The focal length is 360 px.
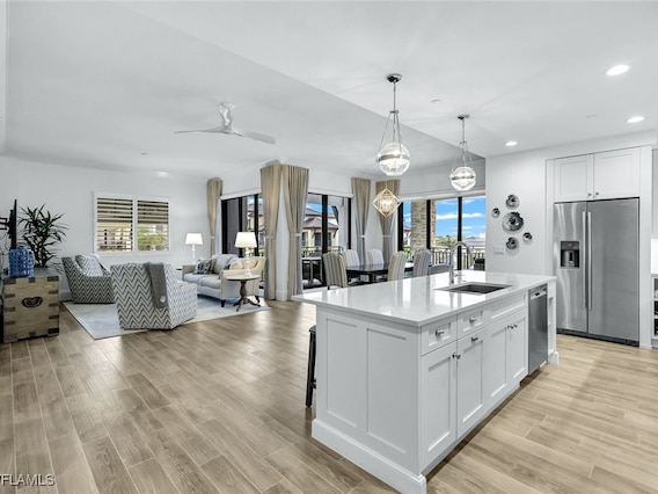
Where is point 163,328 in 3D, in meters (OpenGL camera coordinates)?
(-2.14, -1.06, -4.85)

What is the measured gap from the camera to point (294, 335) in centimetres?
453

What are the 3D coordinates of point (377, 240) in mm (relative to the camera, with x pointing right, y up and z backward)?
(1161, 154, -8682)

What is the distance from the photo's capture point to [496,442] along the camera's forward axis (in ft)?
7.13

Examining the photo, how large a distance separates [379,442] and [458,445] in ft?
1.92

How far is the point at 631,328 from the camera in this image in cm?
410

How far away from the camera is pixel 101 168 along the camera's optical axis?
7613 mm

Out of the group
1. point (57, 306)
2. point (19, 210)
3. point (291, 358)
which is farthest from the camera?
point (19, 210)

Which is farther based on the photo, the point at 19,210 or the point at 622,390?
the point at 19,210

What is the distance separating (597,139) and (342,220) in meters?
5.20

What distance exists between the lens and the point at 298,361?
362cm

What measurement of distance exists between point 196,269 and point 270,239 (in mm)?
1802

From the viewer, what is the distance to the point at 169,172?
8215mm

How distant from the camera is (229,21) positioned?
7.08 ft

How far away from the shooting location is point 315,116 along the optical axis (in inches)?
172

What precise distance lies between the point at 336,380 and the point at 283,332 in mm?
2663

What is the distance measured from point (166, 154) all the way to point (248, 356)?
435cm

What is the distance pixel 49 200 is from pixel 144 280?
3984 millimetres

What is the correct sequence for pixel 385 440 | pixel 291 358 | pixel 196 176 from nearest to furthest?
1. pixel 385 440
2. pixel 291 358
3. pixel 196 176

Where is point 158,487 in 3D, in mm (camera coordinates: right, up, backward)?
(-845, -1193, -1852)

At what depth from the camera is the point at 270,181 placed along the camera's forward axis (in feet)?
22.7

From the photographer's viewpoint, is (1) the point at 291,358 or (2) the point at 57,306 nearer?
(1) the point at 291,358

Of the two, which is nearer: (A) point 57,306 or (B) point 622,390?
(B) point 622,390
